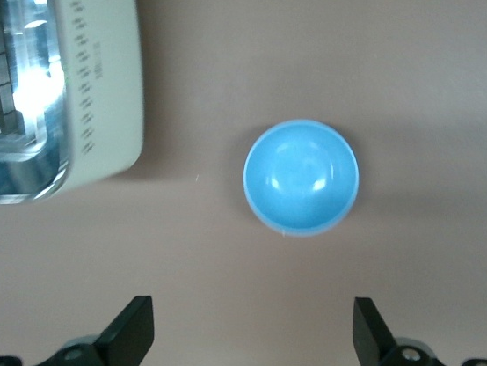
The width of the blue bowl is 5.5 in.
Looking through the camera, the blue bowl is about 17.0 in away.
